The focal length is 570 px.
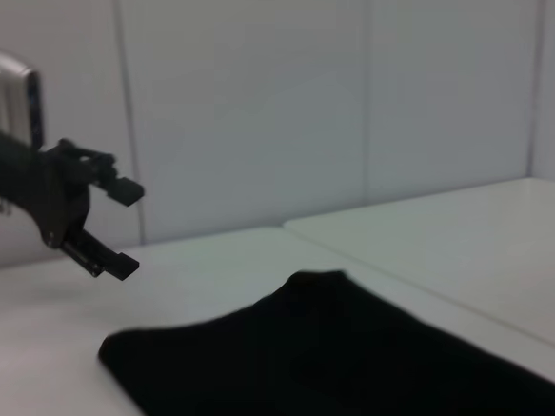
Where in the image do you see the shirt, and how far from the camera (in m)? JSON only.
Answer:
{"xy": [351, 363], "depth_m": 0.456}

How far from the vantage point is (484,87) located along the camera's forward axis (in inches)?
41.21

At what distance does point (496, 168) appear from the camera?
112.0 cm

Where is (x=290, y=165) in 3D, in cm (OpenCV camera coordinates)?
(2.1, -6.6, 88.8)

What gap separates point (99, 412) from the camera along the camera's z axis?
0.403m

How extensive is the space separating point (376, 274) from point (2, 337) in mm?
385

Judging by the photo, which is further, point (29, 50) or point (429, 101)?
point (429, 101)

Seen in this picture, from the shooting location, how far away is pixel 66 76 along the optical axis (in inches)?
27.59

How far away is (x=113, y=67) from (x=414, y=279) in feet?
1.462

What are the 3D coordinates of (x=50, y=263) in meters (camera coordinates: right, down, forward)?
(-0.280, 0.068, 0.720)

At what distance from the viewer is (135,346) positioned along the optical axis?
47.9cm

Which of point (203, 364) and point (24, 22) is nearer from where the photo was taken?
point (203, 364)

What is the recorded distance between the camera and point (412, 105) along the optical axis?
97.6cm

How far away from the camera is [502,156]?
1119mm

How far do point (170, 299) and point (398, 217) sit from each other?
0.431 m

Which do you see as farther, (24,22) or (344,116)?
(344,116)

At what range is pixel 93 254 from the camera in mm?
517

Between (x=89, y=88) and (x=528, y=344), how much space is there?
56.4cm
